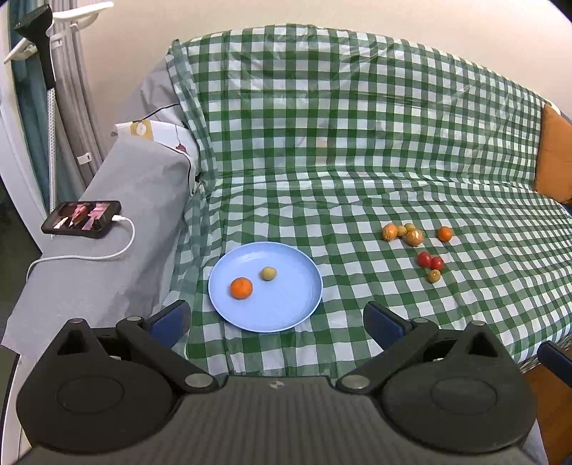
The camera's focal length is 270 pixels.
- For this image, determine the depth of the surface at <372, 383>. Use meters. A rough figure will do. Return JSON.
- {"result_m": 0.06}
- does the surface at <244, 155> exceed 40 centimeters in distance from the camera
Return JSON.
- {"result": true}
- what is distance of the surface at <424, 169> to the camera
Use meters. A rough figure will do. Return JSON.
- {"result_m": 0.76}
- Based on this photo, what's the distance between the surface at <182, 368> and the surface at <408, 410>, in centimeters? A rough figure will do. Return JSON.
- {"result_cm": 6}
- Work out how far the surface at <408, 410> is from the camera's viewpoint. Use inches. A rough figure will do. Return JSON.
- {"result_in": 2}
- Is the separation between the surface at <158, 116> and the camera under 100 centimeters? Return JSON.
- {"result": true}
